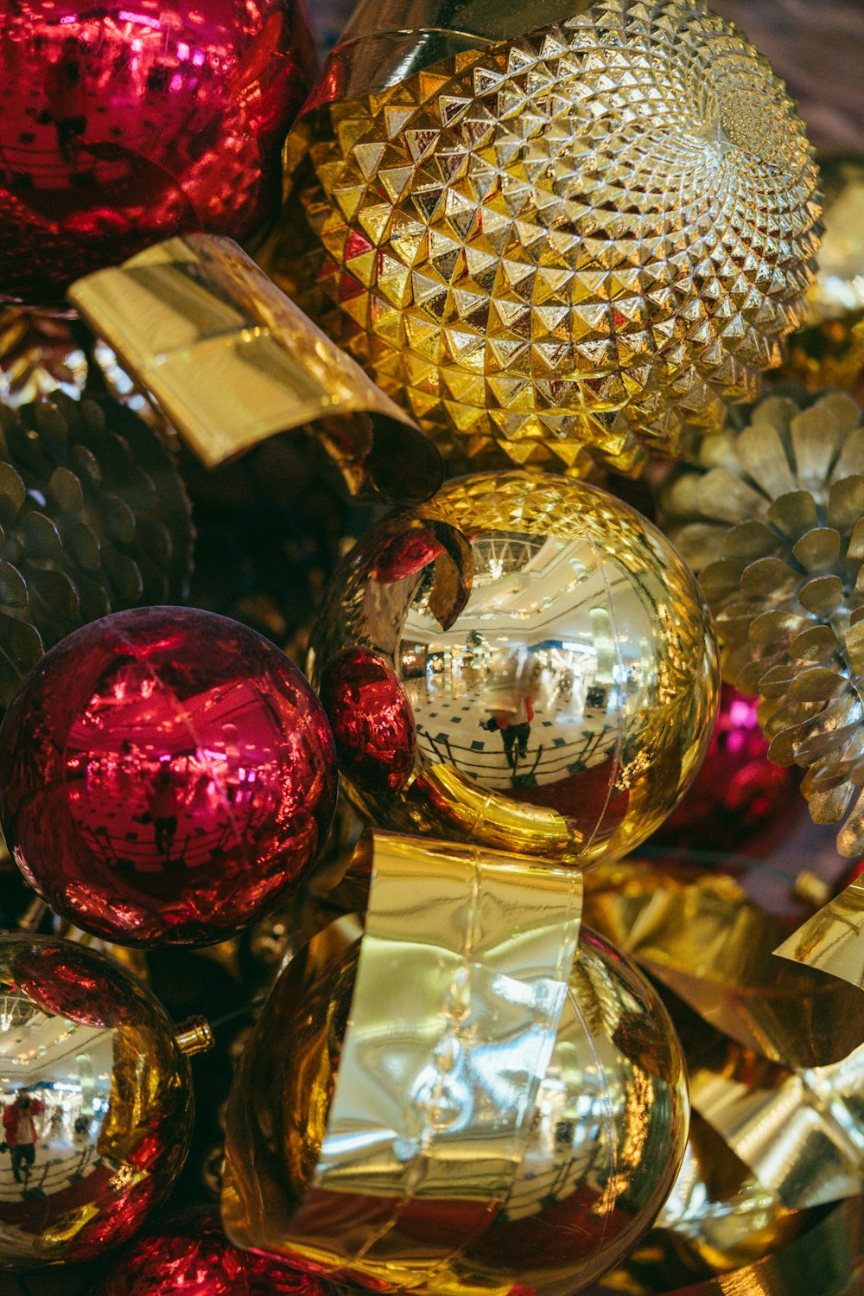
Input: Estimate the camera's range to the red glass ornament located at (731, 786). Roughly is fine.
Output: About 474 mm from the camera.
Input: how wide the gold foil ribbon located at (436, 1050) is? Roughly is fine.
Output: Something like 51 mm.
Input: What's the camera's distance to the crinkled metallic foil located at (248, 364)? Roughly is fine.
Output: 321 mm or so.
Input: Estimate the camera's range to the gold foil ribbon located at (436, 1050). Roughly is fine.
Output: Somewhere near 324 mm.
